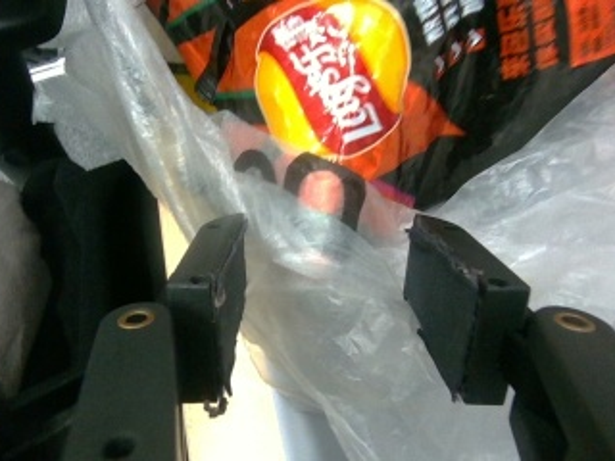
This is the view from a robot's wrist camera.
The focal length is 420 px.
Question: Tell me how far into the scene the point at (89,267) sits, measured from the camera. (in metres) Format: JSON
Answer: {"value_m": 0.199}

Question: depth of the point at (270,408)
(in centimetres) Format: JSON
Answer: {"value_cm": 13.8}

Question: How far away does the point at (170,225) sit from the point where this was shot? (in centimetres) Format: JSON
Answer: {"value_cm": 18.7}

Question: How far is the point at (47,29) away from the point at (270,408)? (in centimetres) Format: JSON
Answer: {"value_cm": 28.2}

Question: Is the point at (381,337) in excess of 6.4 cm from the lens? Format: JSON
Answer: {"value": true}

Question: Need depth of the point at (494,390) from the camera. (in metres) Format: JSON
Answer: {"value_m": 0.077}

